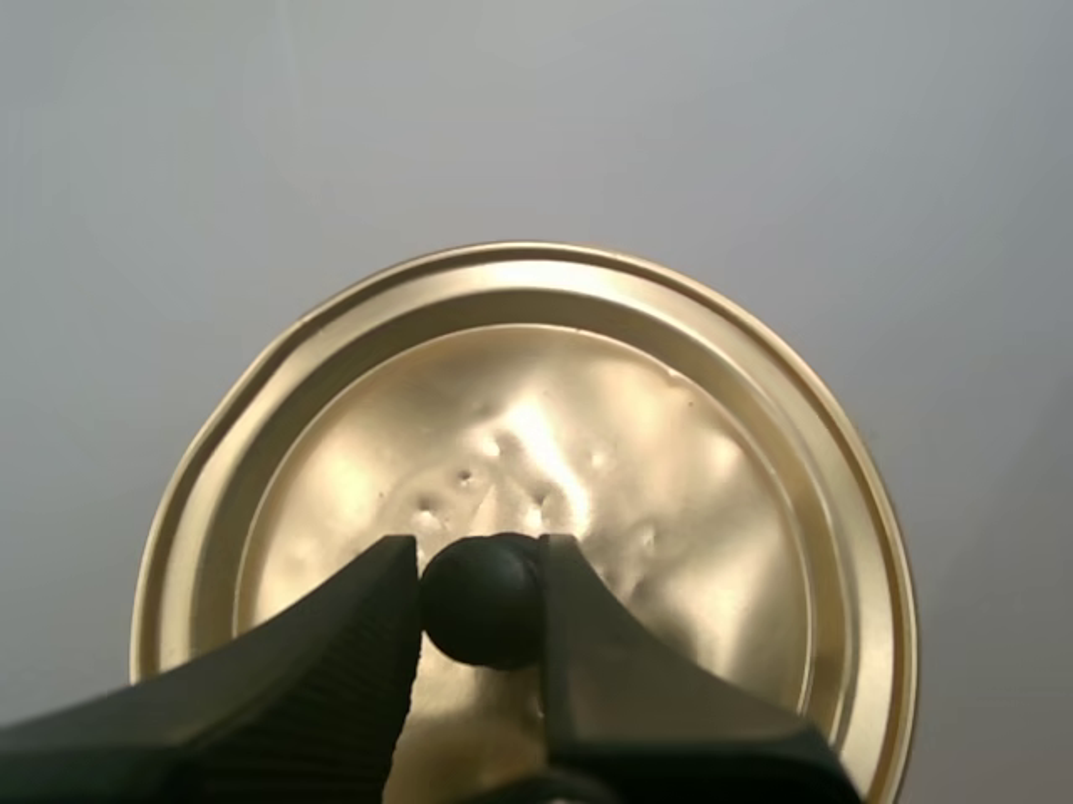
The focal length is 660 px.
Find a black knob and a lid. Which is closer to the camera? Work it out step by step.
Black knob: pixel (482, 595), depth ≈ 11.6 cm
Lid: pixel (533, 389), depth ≈ 15.6 cm
Depths: 11.6 < 15.6
Closer to the camera: black knob
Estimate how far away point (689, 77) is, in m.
0.315
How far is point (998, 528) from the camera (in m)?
0.418
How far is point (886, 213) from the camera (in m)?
0.350
